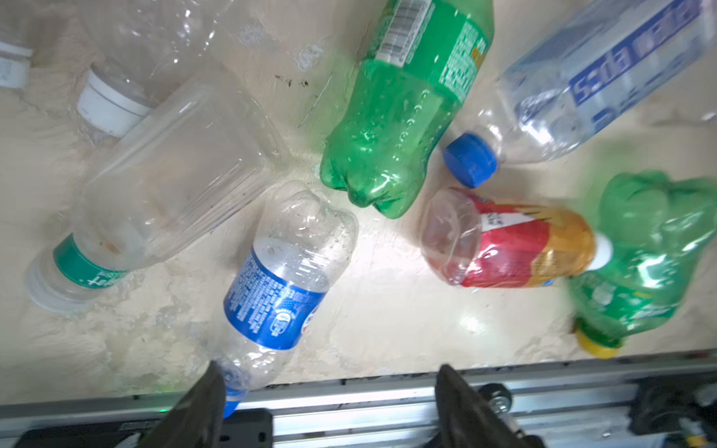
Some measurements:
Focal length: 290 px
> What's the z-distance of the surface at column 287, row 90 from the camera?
Approx. 18 cm.
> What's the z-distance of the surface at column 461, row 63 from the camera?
Approx. 14 cm.
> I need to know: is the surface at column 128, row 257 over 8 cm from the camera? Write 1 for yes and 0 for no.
1
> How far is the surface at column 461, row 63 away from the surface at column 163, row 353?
Approx. 28 cm.
